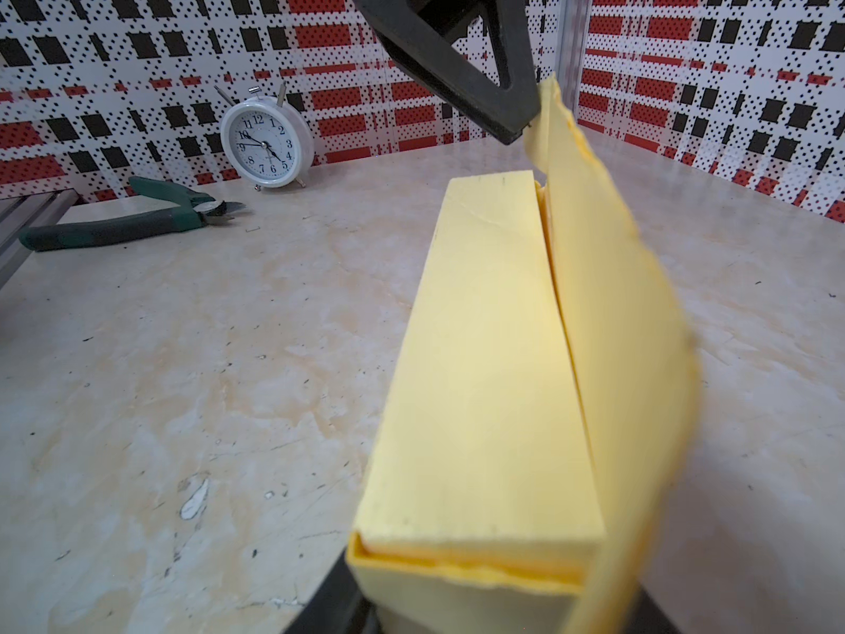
How much should the claw move across and up or down to aim at the white alarm clock in mm?
223 millimetres left and 76 millimetres up, roughly.
How much does the wrist need to advance for the fingertips to be even with the small white scrap at (193,505) in mm?
About 45 millimetres, forward only.
How far forward along the gripper's axis does the white alarm clock sit relative to the gripper's fingertips in mm?
368 millimetres.
Tell me whether the small white scrap at (193,505) is left or right of the end effector.
Left, that's it.
